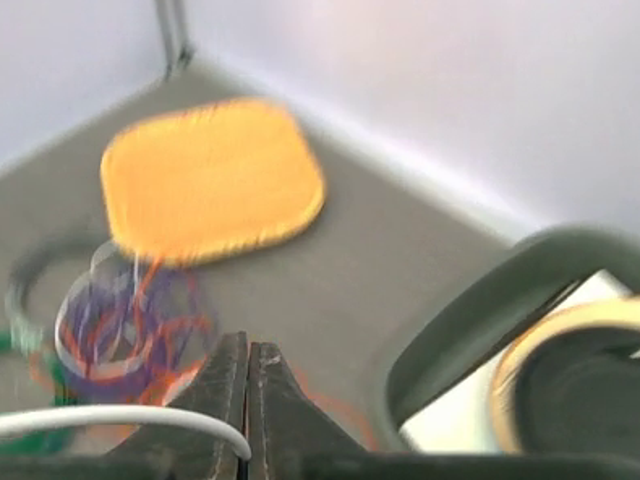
1. Distance of pixel x=25, y=44 from the lens?
About 66.6 cm.
2. the depth at pixel x=96, y=253?
Close to 56.3 cm.
3. Looking at this photo, what's the depth of pixel x=352, y=260?
56.0 cm or so.
4. Which is the more distant of pixel x=491, y=297 and pixel x=196, y=179?
My answer is pixel x=196, y=179.
5. Is pixel x=180, y=242 less than 100 cm away from where the picture was taken? True or false?
true
